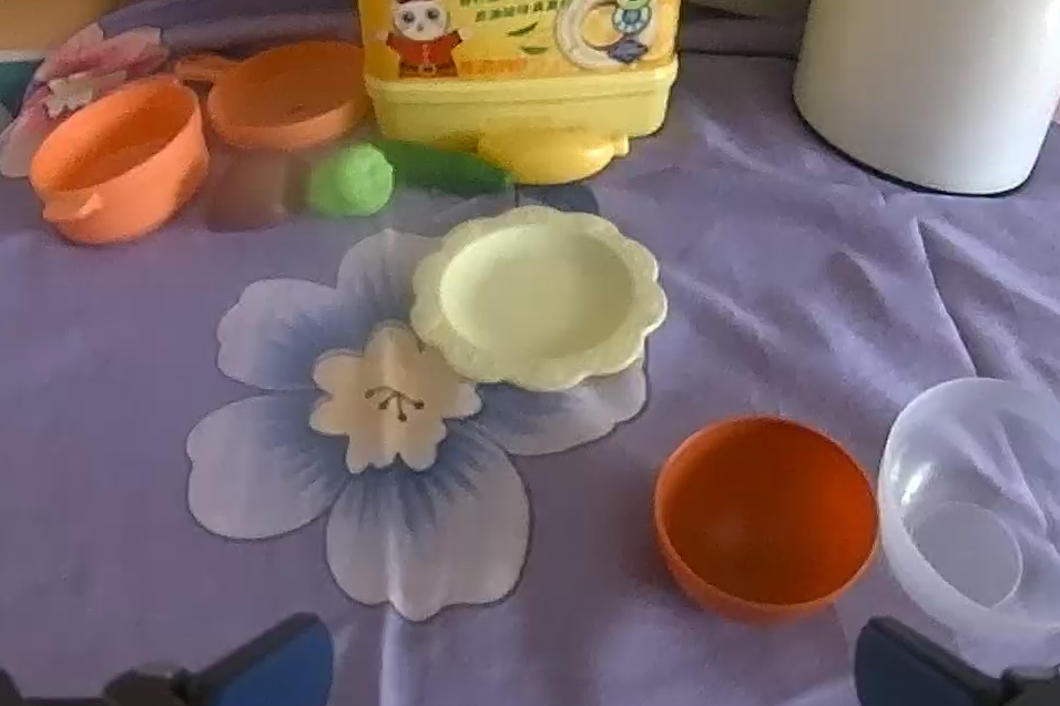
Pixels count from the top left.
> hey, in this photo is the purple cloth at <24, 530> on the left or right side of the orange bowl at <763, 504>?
left
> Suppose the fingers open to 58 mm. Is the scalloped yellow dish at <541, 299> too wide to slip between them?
yes
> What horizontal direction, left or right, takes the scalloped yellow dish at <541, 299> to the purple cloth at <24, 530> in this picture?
left
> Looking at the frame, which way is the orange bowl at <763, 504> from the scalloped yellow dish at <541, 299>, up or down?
down
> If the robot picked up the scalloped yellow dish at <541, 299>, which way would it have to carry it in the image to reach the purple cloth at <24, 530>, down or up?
down
